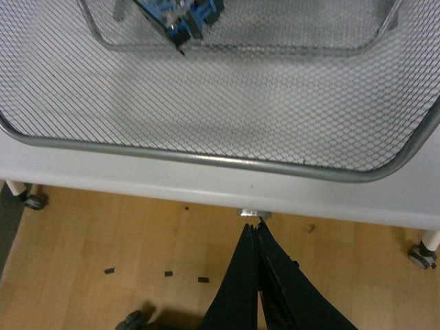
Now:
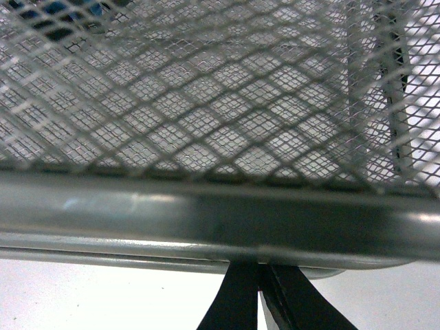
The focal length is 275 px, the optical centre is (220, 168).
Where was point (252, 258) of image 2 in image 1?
on the gripper
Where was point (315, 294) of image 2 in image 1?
on the gripper
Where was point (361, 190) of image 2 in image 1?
on the gripper
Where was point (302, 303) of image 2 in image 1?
on the gripper
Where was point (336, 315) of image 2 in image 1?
on the gripper
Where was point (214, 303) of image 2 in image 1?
on the gripper
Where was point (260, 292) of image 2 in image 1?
on the gripper
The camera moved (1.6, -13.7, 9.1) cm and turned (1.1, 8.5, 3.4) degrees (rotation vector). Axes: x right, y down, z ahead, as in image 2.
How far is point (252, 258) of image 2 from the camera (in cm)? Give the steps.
Match in image 1: it moves with the camera, so can't triangulate
Estimated depth ≈ 7.6 cm
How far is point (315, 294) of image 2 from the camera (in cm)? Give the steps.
Match in image 1: it moves with the camera, so can't triangulate
Estimated depth ≈ 6.5 cm
